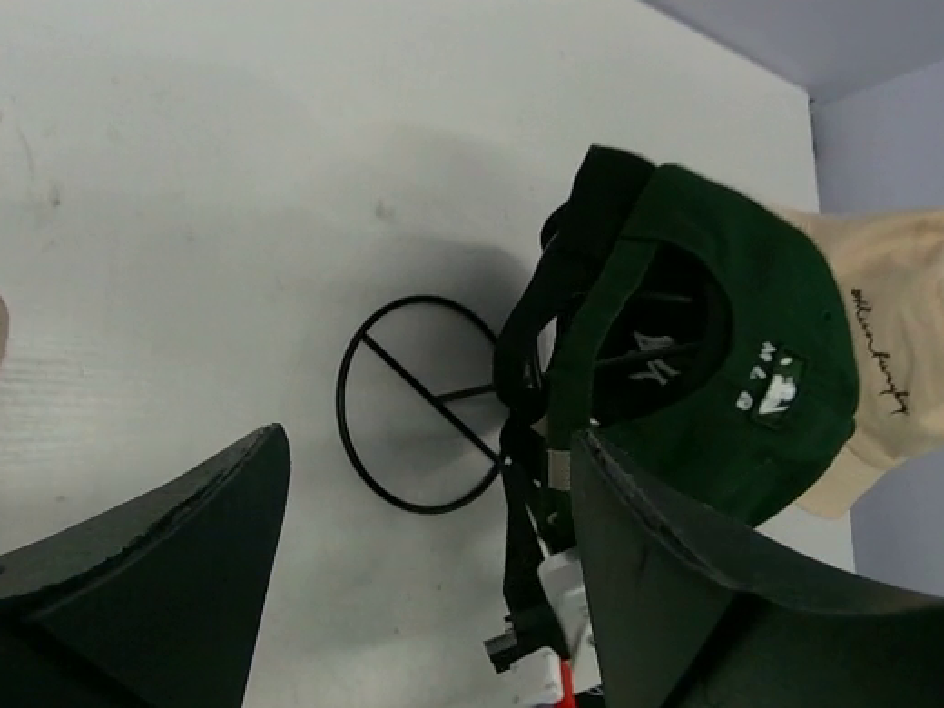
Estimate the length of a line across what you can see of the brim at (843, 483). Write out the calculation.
True size ≈ 5.4 cm
Edges: (816, 514), (863, 461)
Apparent size = √((863 − 816)² + (514 − 461)²) = 71 px
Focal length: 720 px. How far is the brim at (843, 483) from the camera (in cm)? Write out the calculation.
Distance from the camera = focal length × true size ÷ apparent size = 720 × 5.4 ÷ 71 = 54.8 cm
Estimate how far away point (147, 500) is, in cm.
10.2
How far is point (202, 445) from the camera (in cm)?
38.0
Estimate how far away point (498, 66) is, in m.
0.547
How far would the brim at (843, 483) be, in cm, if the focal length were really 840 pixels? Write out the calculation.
Distance from the camera = focal length × true size ÷ apparent size = 840 × 5.4 ÷ 71 = 63.9 cm
